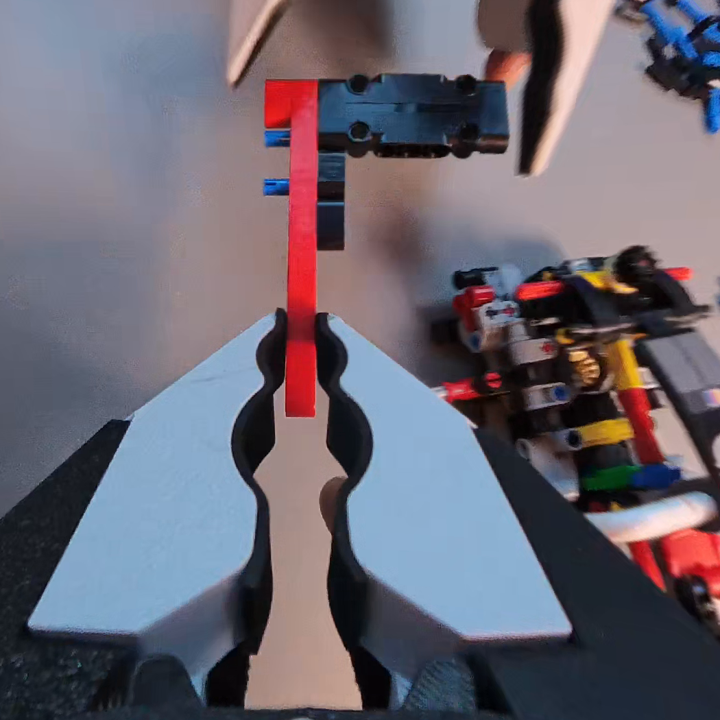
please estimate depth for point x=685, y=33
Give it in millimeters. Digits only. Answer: 315
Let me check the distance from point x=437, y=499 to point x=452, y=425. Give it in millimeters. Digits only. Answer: 18
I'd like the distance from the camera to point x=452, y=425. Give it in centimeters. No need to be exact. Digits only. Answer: 10
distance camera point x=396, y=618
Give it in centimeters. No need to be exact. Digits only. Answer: 7
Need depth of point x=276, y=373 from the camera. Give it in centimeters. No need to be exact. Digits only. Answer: 12
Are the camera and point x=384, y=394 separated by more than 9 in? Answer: no
